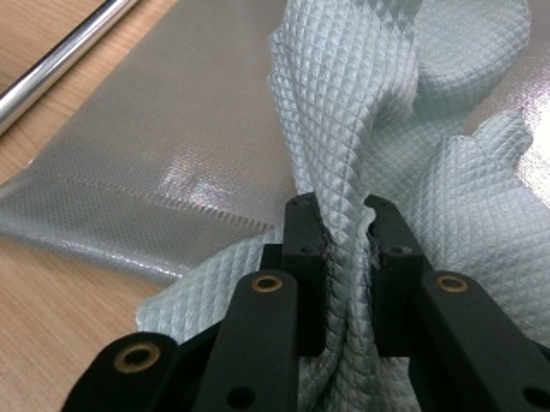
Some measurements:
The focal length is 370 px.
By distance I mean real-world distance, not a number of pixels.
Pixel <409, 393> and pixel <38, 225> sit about 124 mm from each other.
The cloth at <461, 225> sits 91 mm from the camera.
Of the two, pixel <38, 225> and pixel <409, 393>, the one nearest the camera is pixel <409, 393>.
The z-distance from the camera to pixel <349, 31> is 86 mm.
